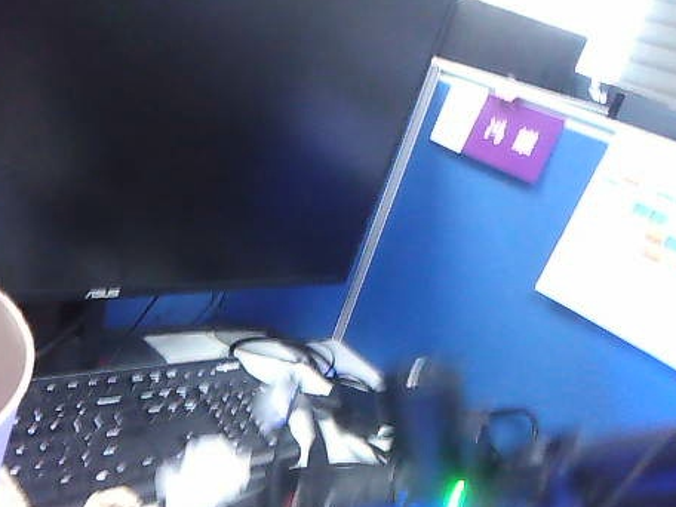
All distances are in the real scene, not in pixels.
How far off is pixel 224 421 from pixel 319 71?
1.146 feet

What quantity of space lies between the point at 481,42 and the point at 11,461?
4.056 ft

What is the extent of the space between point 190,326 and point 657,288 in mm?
548

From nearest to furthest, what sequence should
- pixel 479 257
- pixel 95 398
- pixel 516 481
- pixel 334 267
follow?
pixel 516 481 < pixel 95 398 < pixel 334 267 < pixel 479 257

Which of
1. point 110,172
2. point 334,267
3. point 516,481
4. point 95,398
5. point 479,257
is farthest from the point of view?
point 479,257

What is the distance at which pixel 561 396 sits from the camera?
83.5 centimetres

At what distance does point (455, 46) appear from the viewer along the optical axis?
1440 mm

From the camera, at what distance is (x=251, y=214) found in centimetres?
65.0

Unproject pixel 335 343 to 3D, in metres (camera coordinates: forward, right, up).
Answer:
(1.090, -0.004, -0.146)

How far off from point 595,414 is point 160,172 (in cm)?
57.1

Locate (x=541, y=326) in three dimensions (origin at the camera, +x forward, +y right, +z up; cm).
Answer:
(85.2, 25.2, -9.1)

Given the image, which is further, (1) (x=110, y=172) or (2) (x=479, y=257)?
(2) (x=479, y=257)

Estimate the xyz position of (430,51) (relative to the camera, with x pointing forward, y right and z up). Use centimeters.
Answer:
(69.7, 9.4, 20.7)

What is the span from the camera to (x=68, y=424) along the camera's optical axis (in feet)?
1.892

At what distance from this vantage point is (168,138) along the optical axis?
0.549m

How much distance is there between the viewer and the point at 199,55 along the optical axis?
0.530 metres

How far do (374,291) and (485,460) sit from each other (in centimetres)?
61.0

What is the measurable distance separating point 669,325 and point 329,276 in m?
0.367

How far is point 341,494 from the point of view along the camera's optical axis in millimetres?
468

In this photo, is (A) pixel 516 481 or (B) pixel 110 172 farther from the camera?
(B) pixel 110 172

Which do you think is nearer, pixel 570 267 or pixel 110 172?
pixel 110 172

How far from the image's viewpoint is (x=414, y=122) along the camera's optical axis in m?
0.995

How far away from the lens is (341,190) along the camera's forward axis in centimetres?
71.5
